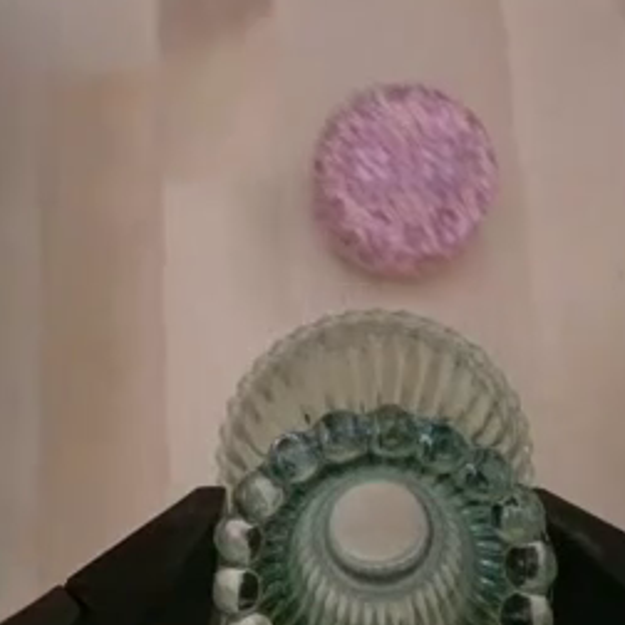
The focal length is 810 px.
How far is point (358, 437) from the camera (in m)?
0.095
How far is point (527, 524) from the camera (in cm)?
9.1
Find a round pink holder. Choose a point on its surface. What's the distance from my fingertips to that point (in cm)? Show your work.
Where the fingertips would meet: pixel (366, 524), depth ≈ 11.0 cm
Round pink holder: pixel (403, 162), depth ≈ 27.3 cm
Ahead = object depth - fingertip depth = 27.3 - 11.0 = 16.3 cm
Right of the fingertips ≈ 2.8 cm
Down from the fingertips ≈ -9.4 cm
Distance = √(ahead² + right² + down²) = √(16.3² + 2.8² + (-9.4)²) = 19.0 cm
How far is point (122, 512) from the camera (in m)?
0.297
